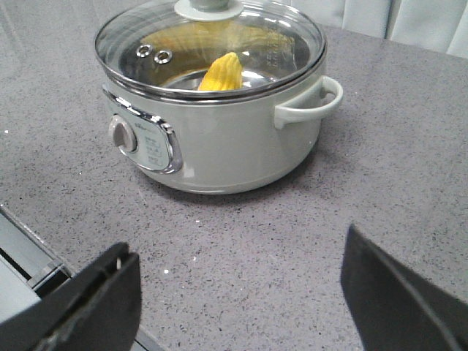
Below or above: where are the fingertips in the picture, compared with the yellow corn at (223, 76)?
Below.
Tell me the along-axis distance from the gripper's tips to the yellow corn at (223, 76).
About 33.6cm.
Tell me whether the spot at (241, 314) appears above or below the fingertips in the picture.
Below.
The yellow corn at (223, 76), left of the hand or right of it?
Left.
